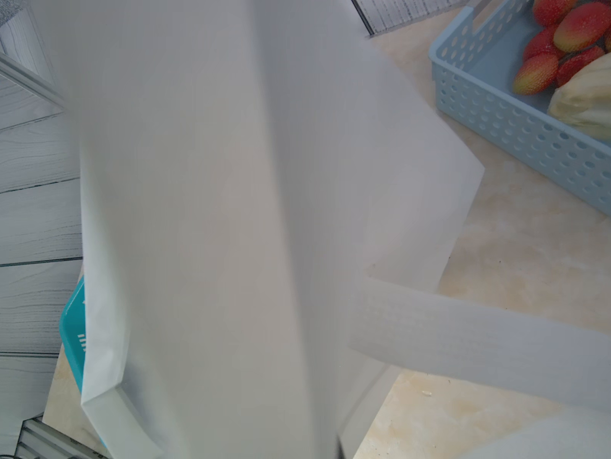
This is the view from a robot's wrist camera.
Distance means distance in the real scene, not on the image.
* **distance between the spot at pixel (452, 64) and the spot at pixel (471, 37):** 2.8 cm
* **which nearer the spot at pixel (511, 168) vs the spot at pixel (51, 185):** the spot at pixel (511, 168)
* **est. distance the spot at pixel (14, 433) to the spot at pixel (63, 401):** 20.1 cm
